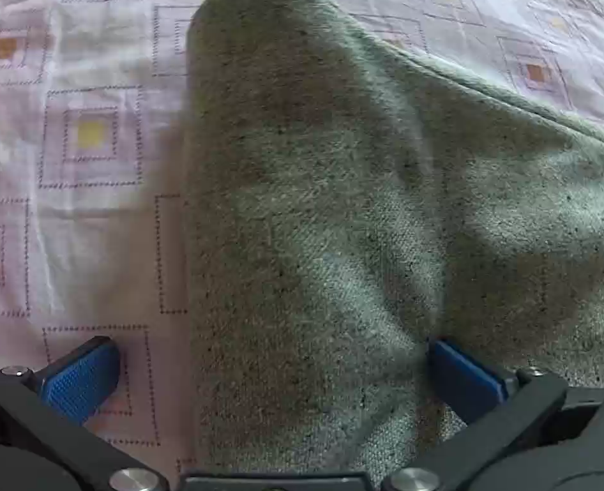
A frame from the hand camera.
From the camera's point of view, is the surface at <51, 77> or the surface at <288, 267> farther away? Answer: The surface at <51, 77>.
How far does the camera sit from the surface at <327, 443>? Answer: 11.7 cm.
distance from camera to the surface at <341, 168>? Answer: 12.7 cm.
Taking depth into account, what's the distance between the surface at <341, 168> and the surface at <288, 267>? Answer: 3.0 cm.
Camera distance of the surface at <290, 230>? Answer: 12.1 cm.
